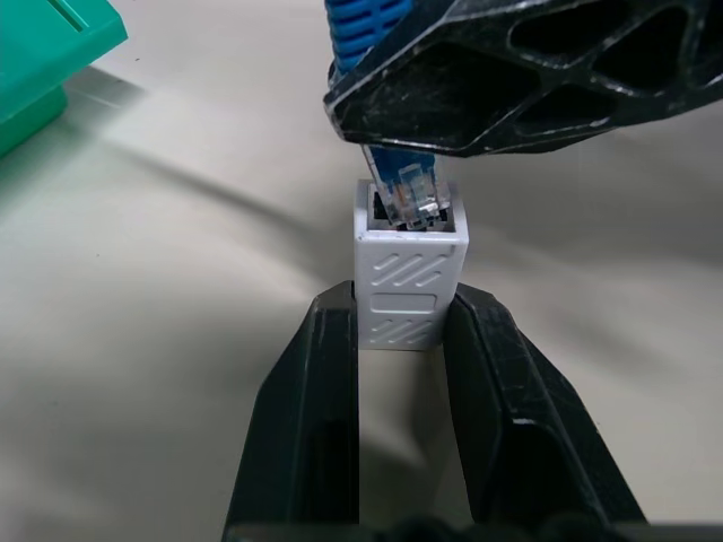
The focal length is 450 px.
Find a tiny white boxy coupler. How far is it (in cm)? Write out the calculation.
Position in the image: (407, 277)
Opposite edges: (355, 265), (462, 265)
Span in pixels = 462 - 355 = 107 px
Real span ~ 1.9 cm
Depth = focal length * real span / span in pixels = 450 * 1.9 / 107 = 8.0 cm
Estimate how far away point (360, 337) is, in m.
0.096
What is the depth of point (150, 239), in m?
0.119
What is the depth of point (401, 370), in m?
0.096
